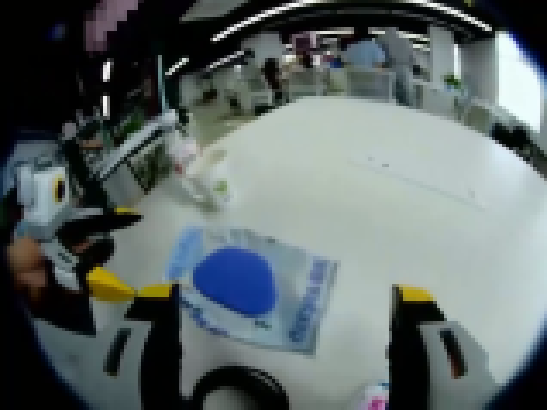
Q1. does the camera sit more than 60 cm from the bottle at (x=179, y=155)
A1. Nope.

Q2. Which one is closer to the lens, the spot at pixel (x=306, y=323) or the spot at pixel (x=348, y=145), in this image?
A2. spot at pixel (x=306, y=323)

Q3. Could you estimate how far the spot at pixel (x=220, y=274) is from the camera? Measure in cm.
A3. 19.6

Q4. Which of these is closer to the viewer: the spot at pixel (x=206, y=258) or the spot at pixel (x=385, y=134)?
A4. spot at pixel (x=206, y=258)

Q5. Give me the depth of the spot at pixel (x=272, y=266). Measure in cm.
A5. 19.5

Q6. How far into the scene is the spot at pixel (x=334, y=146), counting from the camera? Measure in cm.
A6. 38.1

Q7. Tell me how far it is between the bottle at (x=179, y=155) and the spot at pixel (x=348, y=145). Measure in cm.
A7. 34.4

